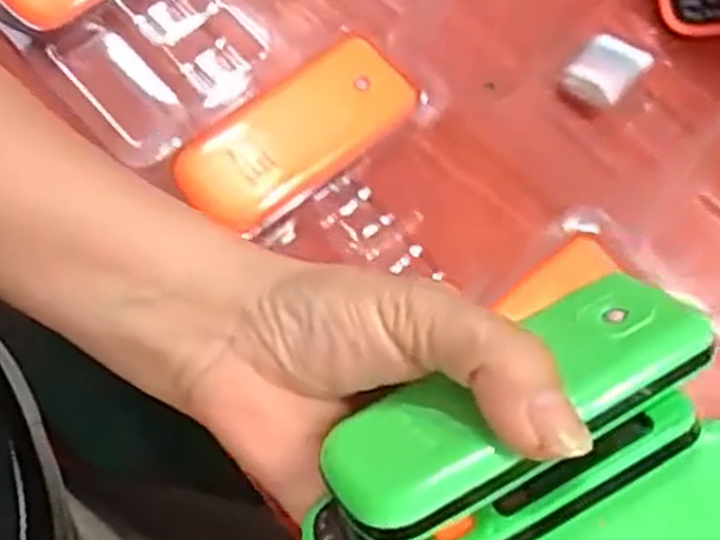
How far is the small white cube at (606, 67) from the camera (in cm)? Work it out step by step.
Edge pixels: (630, 43), (576, 102)
True size ≈ 3.4 cm
Apparent size = √((630 − 576)² + (102 − 43)²) = 80 px
Focal length ≈ 870 px
Distance from the camera = focal length × true size / apparent size = 870 × 3.4 / 80 = 37.0 cm
